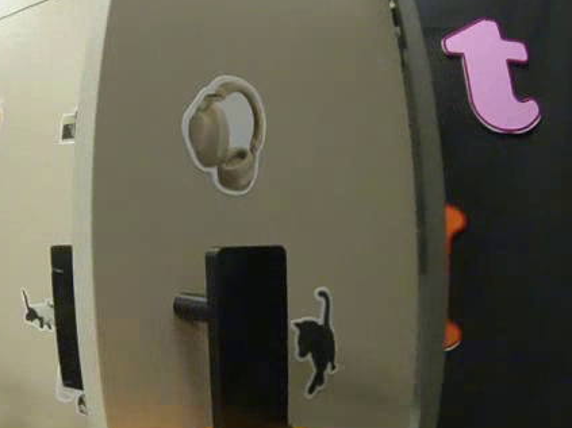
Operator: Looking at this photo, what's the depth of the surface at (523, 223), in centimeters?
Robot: ~72.6 cm
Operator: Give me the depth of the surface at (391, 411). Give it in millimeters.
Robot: ~277 mm
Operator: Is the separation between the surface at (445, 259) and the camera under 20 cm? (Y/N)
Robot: N
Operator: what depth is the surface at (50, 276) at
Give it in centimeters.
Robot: ~33.6 cm
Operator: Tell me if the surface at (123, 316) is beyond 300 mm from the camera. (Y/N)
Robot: N
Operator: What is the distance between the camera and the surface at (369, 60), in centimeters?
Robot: ~29.6 cm
